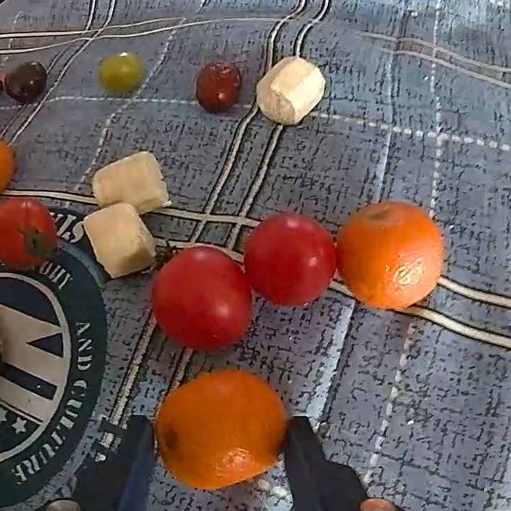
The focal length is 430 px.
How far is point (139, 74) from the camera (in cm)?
20.8
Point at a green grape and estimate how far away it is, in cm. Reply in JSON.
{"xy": [120, 72], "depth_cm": 20.3}
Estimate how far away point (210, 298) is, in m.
0.129
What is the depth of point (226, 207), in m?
0.169
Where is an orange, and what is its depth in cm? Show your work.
Position in the image: (222, 424)
Edges: (158, 447), (284, 409)
Span in pixels = √((284 - 158)² + (447 - 409)²) = 132 px
Physical span ≈ 3.5 cm
Depth = focal length · physical span / span in pixels = 430 · 3.5 / 132 = 11.4 cm
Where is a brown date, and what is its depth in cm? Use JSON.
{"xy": [218, 81], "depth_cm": 18.3}
